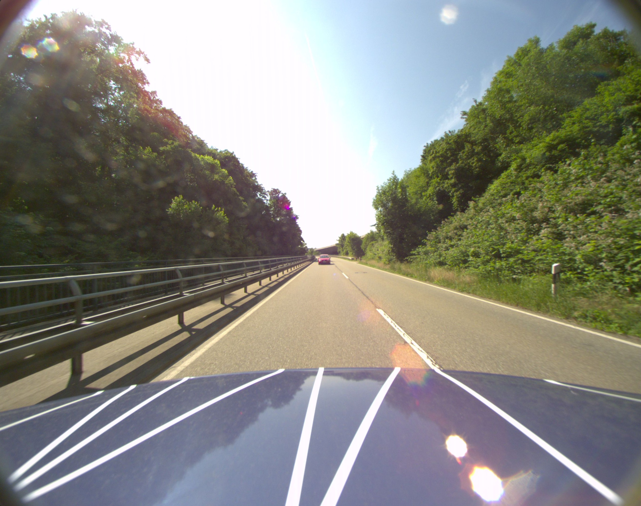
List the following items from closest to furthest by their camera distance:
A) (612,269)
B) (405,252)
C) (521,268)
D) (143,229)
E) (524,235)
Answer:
(612,269), (521,268), (524,235), (405,252), (143,229)

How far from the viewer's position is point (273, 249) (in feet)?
164

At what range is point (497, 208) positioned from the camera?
12.6m

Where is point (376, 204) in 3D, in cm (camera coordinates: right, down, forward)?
(501, -466, 2049)

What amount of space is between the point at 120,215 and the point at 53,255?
6040 millimetres

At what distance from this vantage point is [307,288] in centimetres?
1094

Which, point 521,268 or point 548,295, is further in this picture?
point 521,268

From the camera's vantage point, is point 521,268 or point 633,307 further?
point 521,268

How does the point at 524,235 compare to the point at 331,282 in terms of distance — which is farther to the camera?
the point at 331,282

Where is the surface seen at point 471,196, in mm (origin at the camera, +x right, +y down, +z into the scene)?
(10540, -4157, 15842)

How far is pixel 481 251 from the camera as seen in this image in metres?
10.9

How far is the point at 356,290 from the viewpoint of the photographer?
1024 centimetres

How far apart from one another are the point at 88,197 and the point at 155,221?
318 inches

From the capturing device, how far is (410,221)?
2011 cm

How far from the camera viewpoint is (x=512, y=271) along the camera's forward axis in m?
8.10

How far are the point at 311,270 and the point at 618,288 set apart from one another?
741 inches

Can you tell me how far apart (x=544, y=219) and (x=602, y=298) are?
588 centimetres

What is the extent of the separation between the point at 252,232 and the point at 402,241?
41024mm

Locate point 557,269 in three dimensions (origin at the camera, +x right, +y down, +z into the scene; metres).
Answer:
(6.67, 0.40, 6.36)

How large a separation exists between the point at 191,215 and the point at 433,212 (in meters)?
21.2

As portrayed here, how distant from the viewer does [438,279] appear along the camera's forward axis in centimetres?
1104

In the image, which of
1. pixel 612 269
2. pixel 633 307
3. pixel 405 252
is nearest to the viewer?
pixel 633 307

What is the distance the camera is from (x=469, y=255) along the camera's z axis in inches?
436
